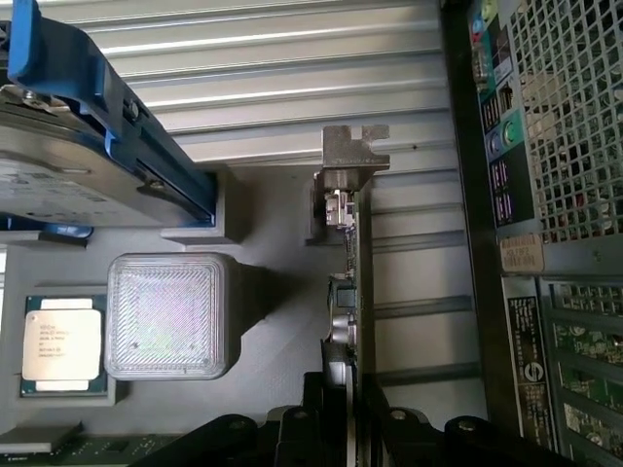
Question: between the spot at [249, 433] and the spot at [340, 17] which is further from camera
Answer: The spot at [340, 17].

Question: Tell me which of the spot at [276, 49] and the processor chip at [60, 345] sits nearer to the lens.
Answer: The processor chip at [60, 345].

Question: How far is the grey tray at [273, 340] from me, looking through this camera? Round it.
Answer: About 22 cm.

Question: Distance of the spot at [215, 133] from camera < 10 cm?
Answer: No.

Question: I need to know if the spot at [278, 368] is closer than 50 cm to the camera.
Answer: Yes.

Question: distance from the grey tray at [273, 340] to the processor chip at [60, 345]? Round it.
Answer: About 12 cm.

